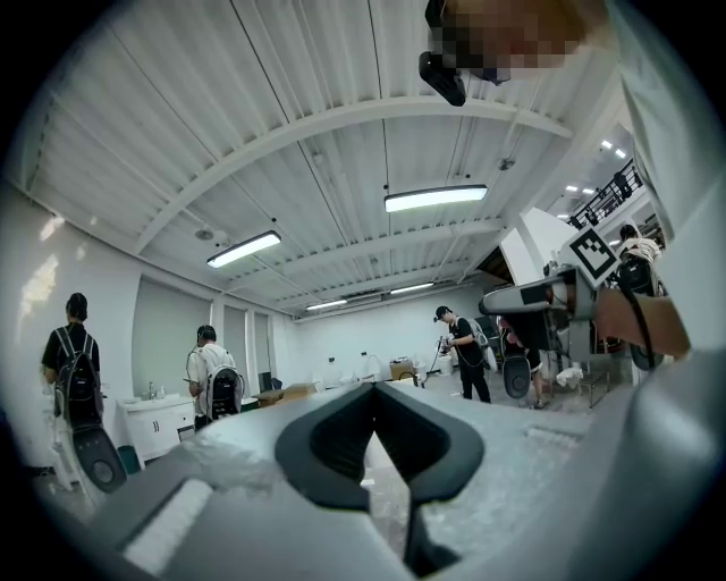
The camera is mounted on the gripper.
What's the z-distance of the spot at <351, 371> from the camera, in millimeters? 4840 millimeters
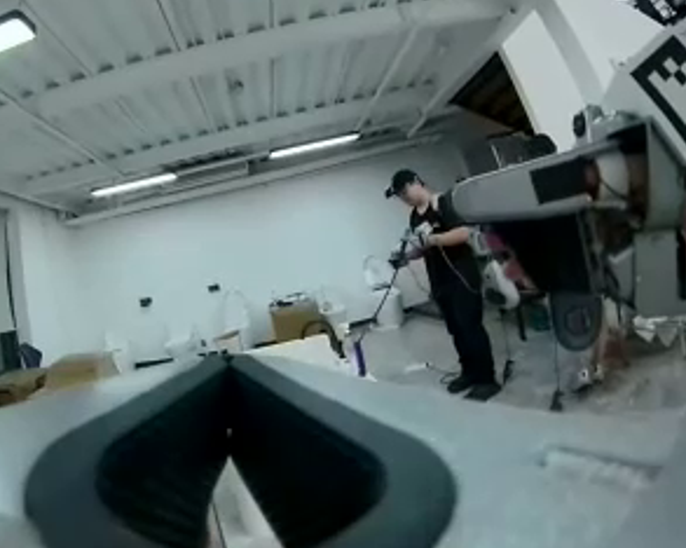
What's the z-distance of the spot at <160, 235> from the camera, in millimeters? 4459 millimeters
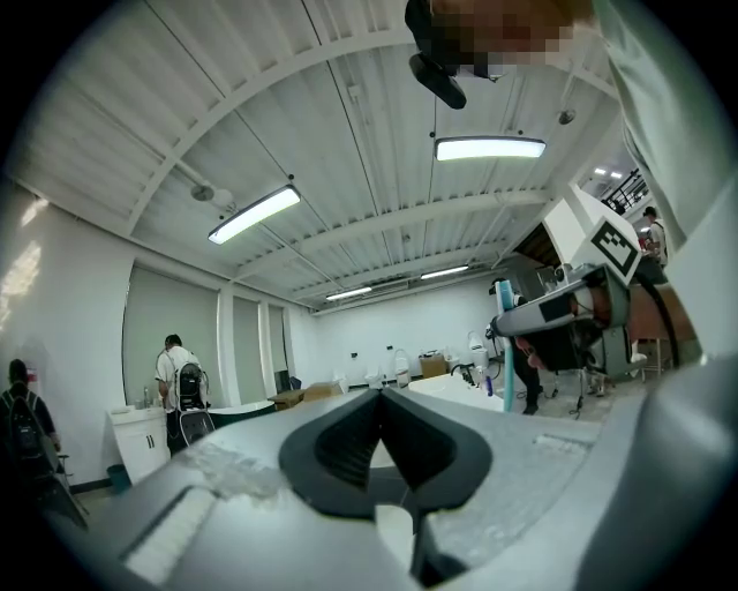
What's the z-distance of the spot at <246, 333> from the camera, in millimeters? 3051 millimeters
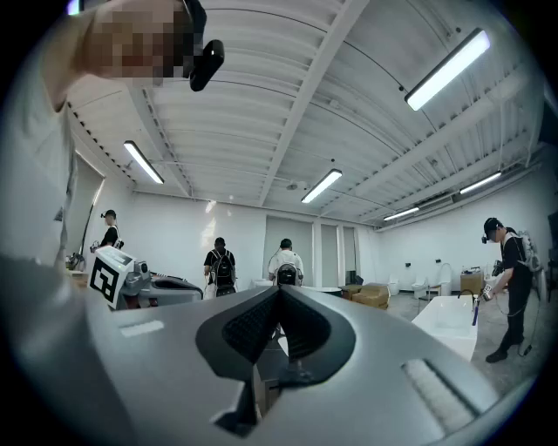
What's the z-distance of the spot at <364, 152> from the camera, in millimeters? 1760 millimeters
